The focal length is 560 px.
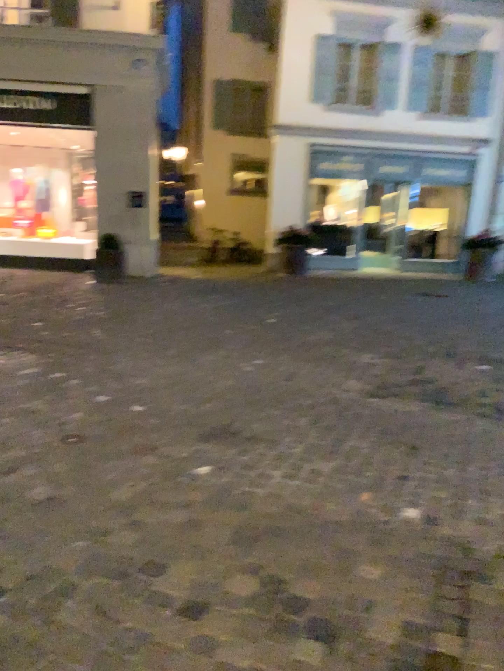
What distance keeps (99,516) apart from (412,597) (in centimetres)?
129

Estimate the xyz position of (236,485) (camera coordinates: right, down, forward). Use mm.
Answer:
(-71, 758, 2693)

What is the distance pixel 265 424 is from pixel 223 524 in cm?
116

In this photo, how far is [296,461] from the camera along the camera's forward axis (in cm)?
298

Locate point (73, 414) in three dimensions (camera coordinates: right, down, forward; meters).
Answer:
(-1.11, 0.54, 3.48)

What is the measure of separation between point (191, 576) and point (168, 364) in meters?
2.72

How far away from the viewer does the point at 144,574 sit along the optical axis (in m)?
2.03

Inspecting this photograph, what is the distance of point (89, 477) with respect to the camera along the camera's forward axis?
270cm

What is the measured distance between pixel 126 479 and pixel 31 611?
0.87m

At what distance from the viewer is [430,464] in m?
3.04

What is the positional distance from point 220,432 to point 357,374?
68.6 inches

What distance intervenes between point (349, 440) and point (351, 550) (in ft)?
3.71

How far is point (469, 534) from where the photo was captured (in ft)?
7.72

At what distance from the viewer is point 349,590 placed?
1995 mm

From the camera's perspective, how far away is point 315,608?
1898 millimetres

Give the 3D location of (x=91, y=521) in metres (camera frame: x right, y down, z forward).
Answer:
(-0.67, 0.81, 2.34)

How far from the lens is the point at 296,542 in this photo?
2.25 meters

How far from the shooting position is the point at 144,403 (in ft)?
12.2
